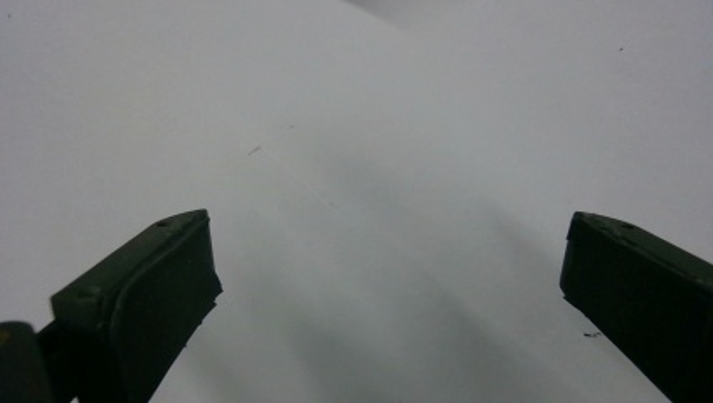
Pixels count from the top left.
more distant: the spot at pixel (441, 125) or the spot at pixel (219, 239): the spot at pixel (441, 125)
more distant of the spot at pixel (611, 125) / the spot at pixel (685, 343): the spot at pixel (611, 125)
the spot at pixel (616, 115) to the spot at pixel (441, 125) dist: 7.9 cm
